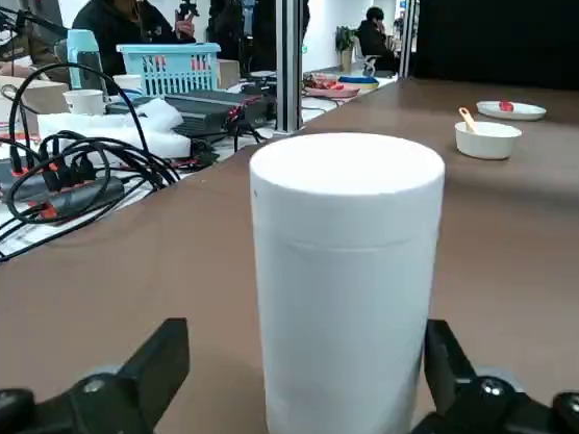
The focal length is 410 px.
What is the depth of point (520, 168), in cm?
68.6
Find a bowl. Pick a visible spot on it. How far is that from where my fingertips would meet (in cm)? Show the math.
Where the fingertips would meet: pixel (308, 325), depth ≈ 15.6 cm
Bowl: pixel (493, 144), depth ≈ 71.1 cm
Ahead = object depth − fingertip depth = 71.1 − 15.6 = 55.5 cm
Right of the fingertips ≈ 29.6 cm
Down from the fingertips ≈ -13.9 cm
Total distance = √(ahead² + right² + down²) = √(55.5² + 29.6² + (-13.9)²) = 64.4 cm
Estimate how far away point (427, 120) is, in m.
1.027
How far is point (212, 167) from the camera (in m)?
0.653
